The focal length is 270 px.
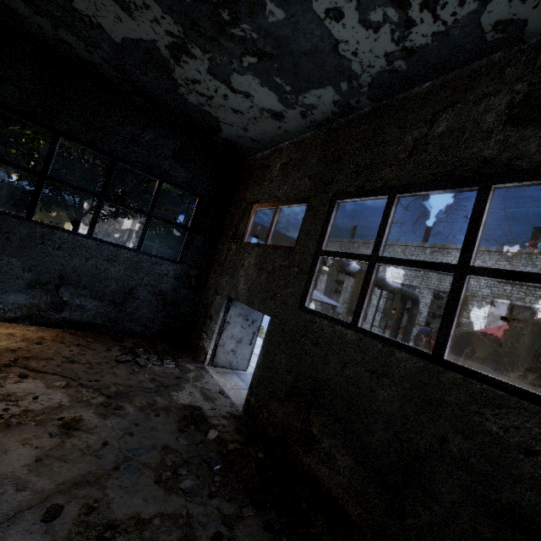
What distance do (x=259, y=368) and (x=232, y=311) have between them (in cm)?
262

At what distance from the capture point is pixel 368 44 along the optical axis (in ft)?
13.6

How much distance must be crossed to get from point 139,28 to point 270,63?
2670 millimetres

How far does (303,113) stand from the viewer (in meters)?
6.25

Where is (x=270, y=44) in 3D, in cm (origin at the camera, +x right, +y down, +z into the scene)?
(-1, -392, 469)

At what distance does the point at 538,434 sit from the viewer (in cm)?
252

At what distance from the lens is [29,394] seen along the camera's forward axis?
452 centimetres

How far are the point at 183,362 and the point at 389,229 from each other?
6525mm

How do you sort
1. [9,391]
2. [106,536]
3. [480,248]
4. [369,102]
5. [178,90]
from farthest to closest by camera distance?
1. [480,248]
2. [178,90]
3. [369,102]
4. [9,391]
5. [106,536]

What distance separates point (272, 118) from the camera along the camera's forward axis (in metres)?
6.82

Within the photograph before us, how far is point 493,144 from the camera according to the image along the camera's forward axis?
346cm

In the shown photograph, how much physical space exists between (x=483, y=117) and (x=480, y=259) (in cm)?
2523

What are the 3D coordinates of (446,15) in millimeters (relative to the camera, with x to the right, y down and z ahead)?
(2261, -3270, 3471)

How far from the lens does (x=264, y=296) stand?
6.58m

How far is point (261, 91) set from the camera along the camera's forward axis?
595 cm

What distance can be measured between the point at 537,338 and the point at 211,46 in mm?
11517

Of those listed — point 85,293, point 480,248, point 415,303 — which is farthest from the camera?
point 480,248

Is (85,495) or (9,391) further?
(9,391)

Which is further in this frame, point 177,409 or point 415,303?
point 415,303

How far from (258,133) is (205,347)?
21.4 ft

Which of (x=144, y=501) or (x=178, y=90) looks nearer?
(x=144, y=501)

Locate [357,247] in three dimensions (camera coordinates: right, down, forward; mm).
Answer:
(11051, -2965, 34500)

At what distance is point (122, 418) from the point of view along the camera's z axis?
4637 mm
